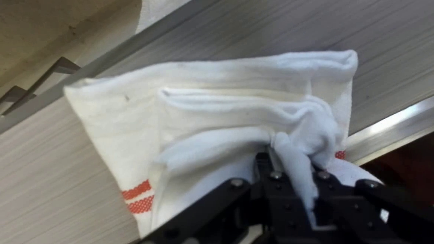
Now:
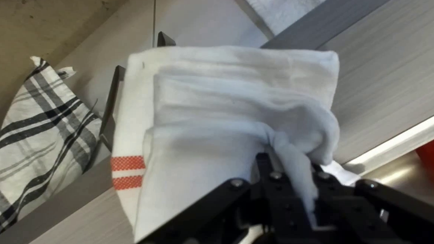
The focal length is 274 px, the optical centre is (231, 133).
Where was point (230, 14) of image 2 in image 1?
hidden
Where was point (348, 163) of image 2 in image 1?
hidden
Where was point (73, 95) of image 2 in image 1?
out of view
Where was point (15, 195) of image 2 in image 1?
out of view
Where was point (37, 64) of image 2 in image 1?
out of view
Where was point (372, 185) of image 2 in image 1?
on the gripper
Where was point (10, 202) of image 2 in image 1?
out of view
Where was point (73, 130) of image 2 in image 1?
out of view
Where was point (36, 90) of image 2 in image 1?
out of view
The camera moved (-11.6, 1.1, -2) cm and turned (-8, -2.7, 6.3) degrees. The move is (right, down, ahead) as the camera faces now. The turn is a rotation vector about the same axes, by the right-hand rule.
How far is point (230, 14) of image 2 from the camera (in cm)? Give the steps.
Match in image 1: hidden, so can't triangulate
Estimated depth: about 33.9 cm
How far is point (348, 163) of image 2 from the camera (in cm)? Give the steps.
Match in image 1: hidden, so can't triangulate
Estimated depth: about 22.8 cm
